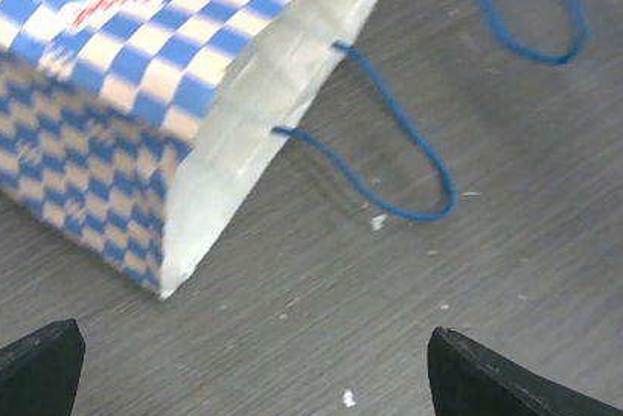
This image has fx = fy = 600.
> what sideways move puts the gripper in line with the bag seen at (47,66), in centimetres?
Maybe 7.0cm to the left.
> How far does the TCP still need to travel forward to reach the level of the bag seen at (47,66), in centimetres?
Something like 9.6cm.
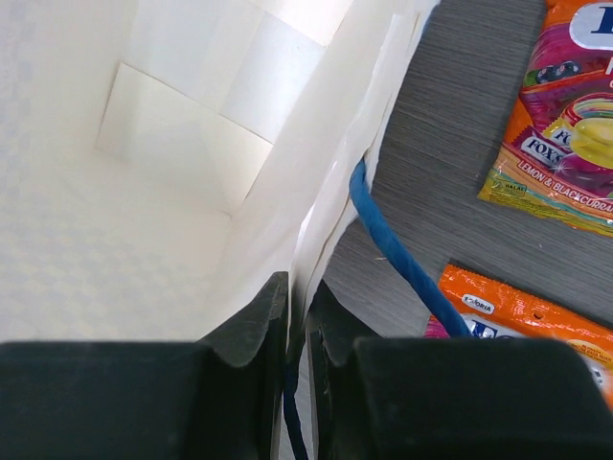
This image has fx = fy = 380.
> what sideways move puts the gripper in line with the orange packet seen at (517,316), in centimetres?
Maybe 16.1cm to the right.
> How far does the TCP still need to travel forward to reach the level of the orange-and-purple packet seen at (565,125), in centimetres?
Something like 13.2cm.
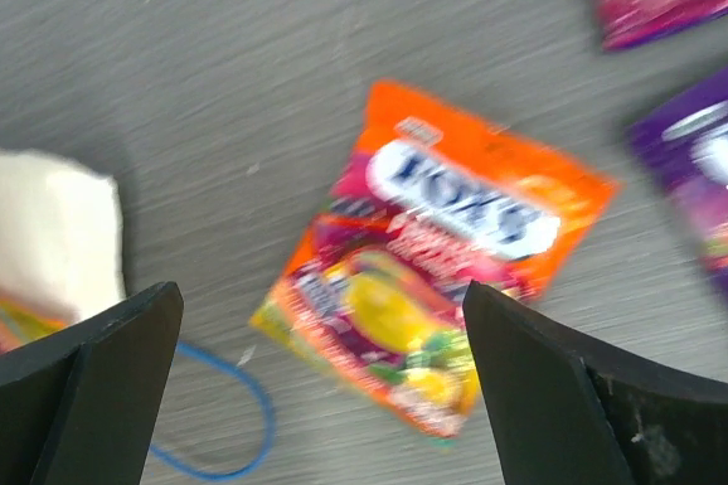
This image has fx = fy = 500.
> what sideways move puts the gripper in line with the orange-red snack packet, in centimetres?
Maybe 6.0cm to the right.
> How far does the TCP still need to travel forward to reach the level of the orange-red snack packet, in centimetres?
Something like 7.3cm.
